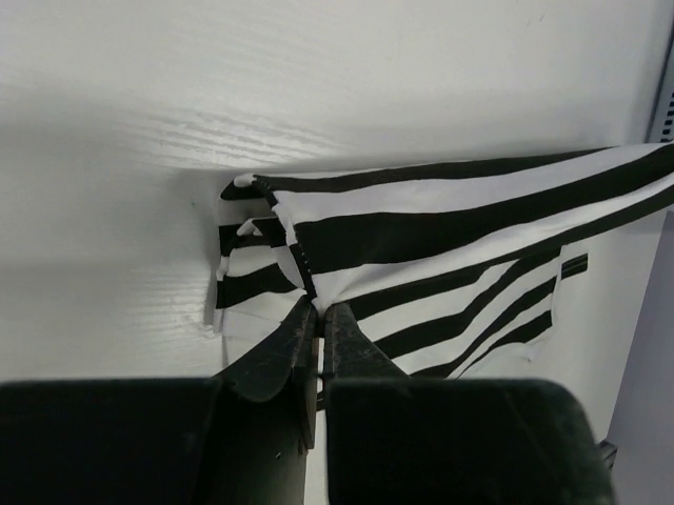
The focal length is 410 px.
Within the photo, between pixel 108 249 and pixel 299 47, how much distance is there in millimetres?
127

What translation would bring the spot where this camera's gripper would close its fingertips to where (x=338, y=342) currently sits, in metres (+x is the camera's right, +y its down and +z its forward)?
(0.007, 0.005, -0.053)

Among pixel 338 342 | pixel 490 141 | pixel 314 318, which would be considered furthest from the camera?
pixel 490 141

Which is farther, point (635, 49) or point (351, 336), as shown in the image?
point (635, 49)

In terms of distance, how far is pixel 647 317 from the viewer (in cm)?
67.5

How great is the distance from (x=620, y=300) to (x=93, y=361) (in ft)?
2.16

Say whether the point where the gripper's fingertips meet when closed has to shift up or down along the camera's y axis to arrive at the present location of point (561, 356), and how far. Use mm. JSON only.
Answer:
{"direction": "down", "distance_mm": 108}

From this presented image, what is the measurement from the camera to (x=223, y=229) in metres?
0.19

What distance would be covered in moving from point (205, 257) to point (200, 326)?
0.114 ft

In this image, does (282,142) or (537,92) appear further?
(537,92)

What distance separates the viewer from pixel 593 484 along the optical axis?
27 mm

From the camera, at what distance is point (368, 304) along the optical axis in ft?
0.83

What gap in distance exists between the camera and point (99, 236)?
164 millimetres

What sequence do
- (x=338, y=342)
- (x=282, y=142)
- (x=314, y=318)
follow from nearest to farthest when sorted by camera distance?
(x=338, y=342) → (x=314, y=318) → (x=282, y=142)

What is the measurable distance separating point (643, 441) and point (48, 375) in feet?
2.86

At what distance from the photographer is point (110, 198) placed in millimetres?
162

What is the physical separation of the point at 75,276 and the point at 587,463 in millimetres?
181

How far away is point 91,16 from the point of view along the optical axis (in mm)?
146

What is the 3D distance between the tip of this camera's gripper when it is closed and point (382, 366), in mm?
69

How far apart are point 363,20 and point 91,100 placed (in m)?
0.14

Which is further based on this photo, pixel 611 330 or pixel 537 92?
pixel 611 330

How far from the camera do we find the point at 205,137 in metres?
0.18

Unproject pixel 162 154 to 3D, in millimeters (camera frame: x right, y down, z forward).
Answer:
(-72, -42, 170)

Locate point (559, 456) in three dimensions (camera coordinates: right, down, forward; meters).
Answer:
(0.016, 0.014, 0.029)

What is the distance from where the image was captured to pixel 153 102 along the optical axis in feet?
0.54

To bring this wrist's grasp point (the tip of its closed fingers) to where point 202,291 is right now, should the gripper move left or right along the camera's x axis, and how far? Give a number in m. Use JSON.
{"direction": "left", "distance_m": 0.057}

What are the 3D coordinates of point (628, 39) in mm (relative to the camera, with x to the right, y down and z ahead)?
(298, -218, 409)
